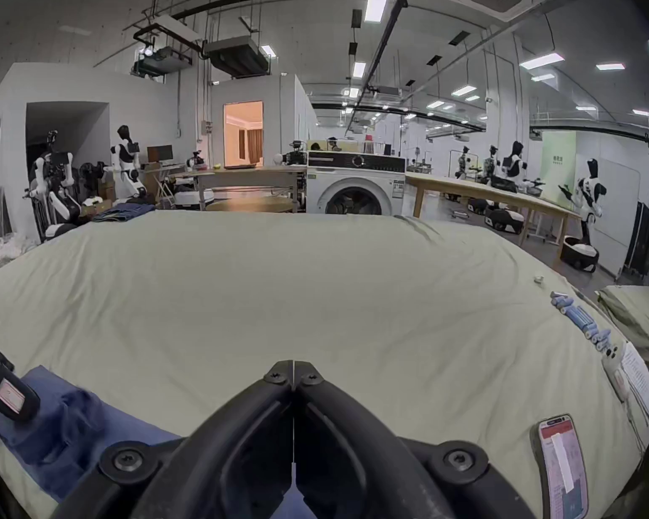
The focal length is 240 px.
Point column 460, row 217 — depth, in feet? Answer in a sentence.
Its depth is about 13.2 feet.
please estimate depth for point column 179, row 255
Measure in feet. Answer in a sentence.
Point column 179, row 255 sits about 1.7 feet away.
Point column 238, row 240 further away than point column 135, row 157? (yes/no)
No.
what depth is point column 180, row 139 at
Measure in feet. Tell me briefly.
Roughly 15.8 feet.
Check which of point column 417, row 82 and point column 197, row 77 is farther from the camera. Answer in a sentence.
Point column 417, row 82 is the more distant one.
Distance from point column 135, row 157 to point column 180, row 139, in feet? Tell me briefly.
Approximately 8.6 feet.
